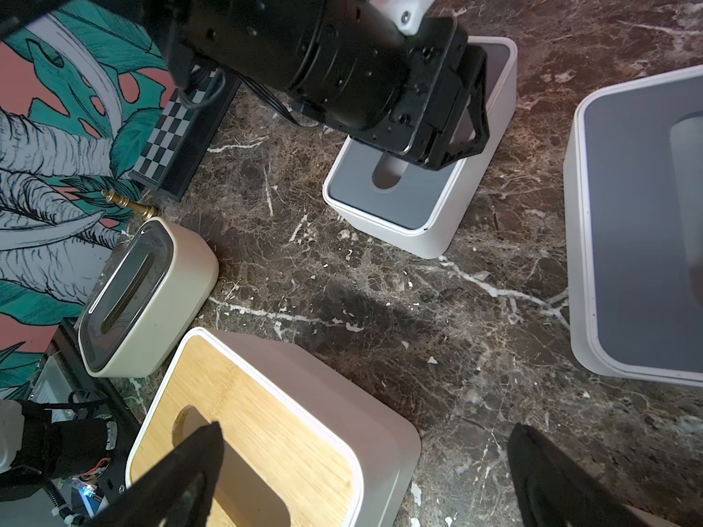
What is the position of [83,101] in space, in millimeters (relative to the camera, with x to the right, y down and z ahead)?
(-466, -263, 540)

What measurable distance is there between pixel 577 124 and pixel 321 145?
28.7 centimetres

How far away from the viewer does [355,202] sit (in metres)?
0.275

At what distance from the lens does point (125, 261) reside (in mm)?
412

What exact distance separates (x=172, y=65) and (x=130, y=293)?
14.00 inches

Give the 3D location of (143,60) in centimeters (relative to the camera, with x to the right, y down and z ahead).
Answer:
(-39.4, -36.0, 58.7)

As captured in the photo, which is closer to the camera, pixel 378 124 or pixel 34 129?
pixel 378 124

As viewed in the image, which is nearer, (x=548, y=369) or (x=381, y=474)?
(x=381, y=474)

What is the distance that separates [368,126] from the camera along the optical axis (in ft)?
0.562

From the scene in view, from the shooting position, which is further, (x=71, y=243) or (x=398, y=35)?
(x=71, y=243)

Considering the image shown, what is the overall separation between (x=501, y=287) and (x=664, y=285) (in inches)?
4.06

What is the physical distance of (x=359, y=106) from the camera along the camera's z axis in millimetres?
157

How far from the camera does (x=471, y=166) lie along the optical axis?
0.820 ft

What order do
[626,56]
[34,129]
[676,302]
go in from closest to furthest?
[676,302] < [626,56] < [34,129]

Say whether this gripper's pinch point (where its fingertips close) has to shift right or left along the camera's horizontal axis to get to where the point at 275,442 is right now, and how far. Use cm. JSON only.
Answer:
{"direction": "left", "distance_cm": 5.0}

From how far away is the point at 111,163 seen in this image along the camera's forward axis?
0.593m

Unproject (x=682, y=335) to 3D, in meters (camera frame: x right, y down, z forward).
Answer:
(0.175, 0.036, 0.148)

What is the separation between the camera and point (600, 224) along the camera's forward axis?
0.180 metres

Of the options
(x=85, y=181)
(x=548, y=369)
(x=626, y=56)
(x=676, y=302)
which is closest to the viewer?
(x=676, y=302)

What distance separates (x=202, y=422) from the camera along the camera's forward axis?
0.694 ft

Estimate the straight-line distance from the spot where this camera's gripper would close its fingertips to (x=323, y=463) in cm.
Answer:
8.4

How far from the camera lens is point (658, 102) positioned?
0.184 m

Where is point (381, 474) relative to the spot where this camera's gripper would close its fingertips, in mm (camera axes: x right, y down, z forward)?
(12, 58, 68)

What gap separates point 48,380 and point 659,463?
841mm

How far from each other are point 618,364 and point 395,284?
0.177 meters

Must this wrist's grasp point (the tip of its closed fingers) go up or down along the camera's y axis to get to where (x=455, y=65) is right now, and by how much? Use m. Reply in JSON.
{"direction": "up", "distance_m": 0.151}

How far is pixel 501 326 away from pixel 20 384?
0.846 meters
